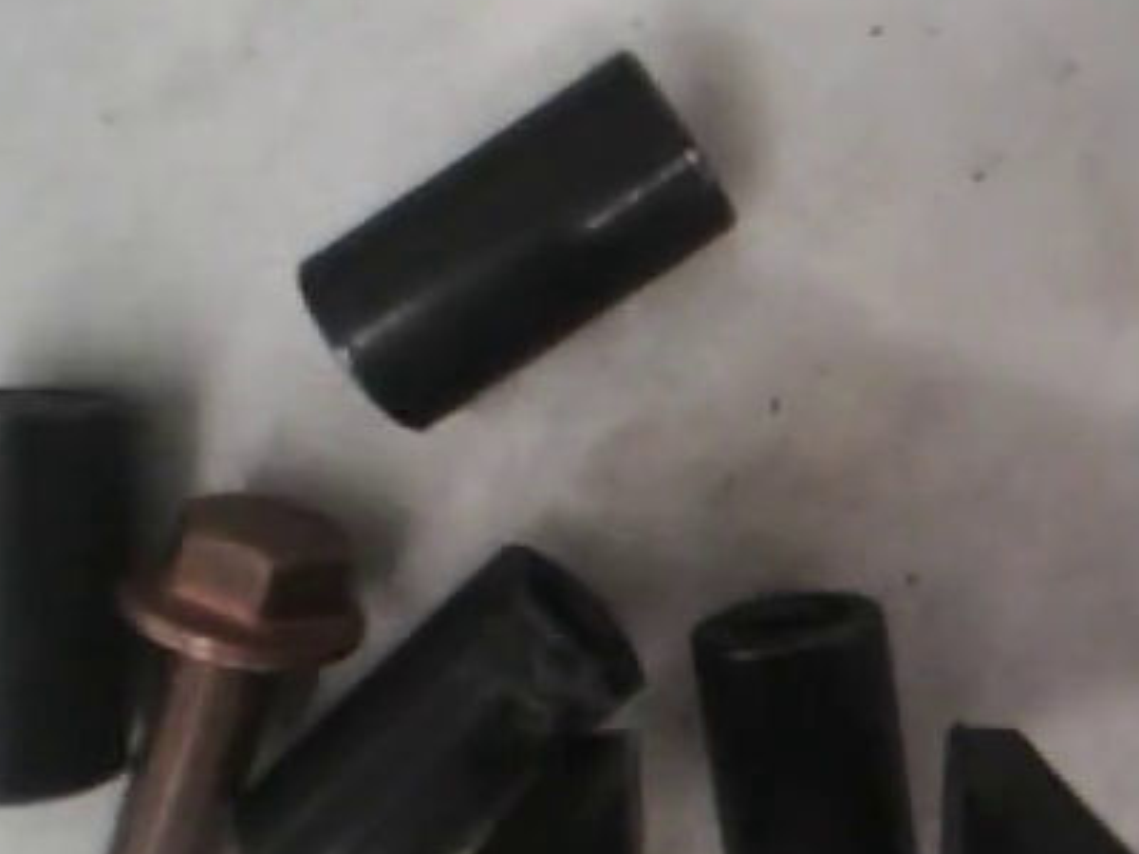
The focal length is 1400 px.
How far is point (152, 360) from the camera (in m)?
0.13
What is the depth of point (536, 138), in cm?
11.6
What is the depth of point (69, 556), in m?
0.12
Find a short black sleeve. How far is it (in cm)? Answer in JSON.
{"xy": [810, 798], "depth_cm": 12.1}
